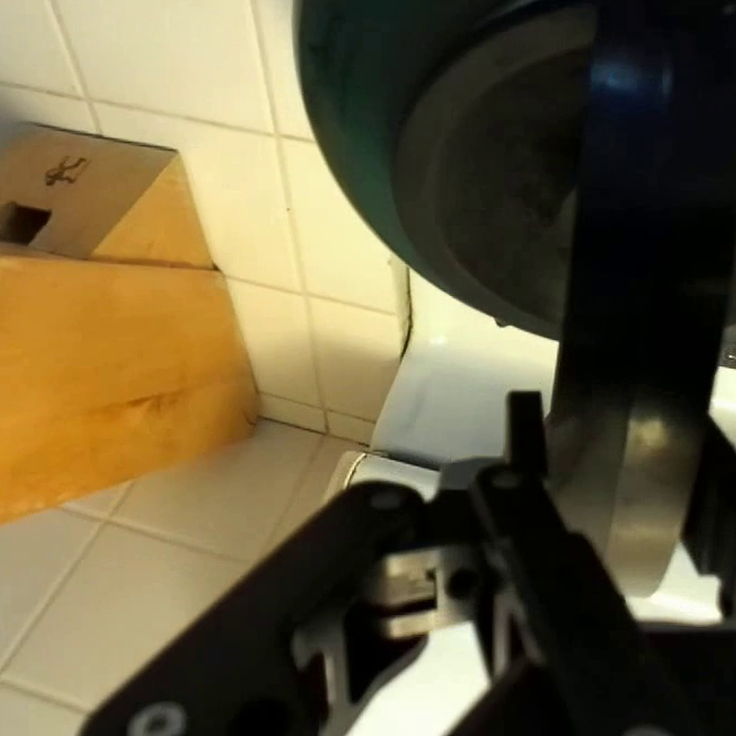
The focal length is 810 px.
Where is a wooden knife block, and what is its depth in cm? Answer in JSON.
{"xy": [91, 371], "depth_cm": 40.5}
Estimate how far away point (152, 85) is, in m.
0.421
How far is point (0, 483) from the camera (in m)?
0.364
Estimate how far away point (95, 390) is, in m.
0.411
